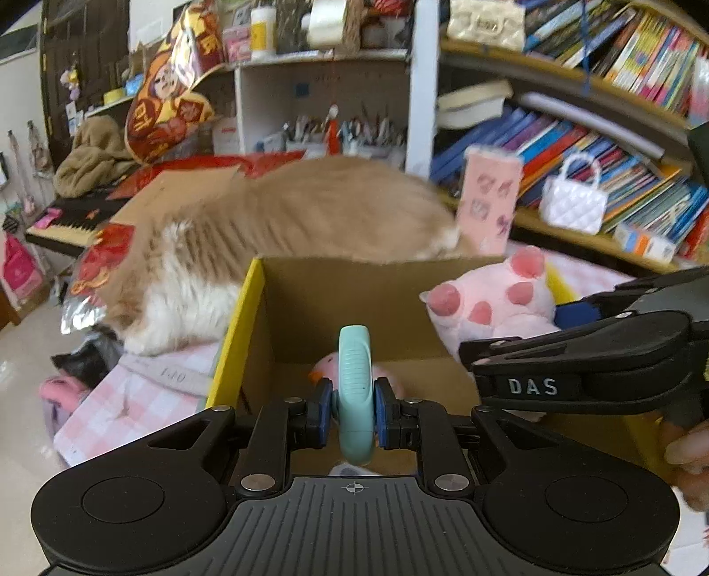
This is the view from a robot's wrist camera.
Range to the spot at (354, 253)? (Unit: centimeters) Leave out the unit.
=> 37.9
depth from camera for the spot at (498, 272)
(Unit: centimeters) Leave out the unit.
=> 18.8
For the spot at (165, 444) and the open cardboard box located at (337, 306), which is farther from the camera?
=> open cardboard box located at (337, 306)
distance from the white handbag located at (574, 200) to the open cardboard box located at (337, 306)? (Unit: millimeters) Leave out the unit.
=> 477
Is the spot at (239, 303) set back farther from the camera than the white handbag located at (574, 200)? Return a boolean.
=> False
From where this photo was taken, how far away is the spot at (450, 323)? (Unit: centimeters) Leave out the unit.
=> 19.1
